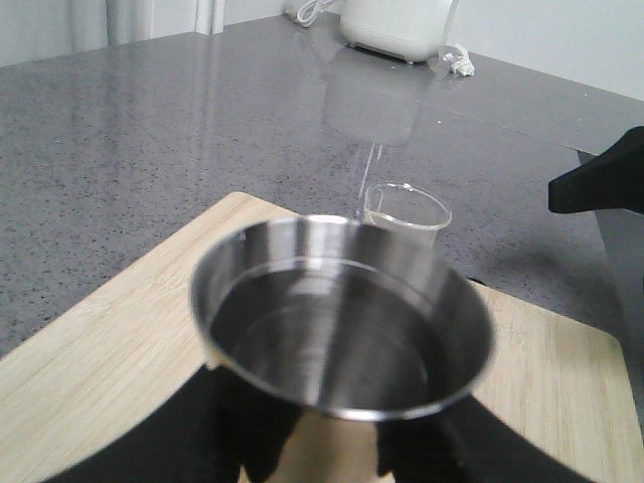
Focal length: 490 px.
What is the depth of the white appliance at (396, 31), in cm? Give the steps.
Physical span: about 20.8 cm
Edge pixels: (342, 31), (448, 31)
Span in the image = 448 - 342 = 106 px
Distance = focal length * physical span / span in the image = 490 * 20.8 / 106 = 96.2 cm
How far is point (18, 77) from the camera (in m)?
0.502
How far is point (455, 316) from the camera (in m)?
0.091
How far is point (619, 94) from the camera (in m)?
1.192
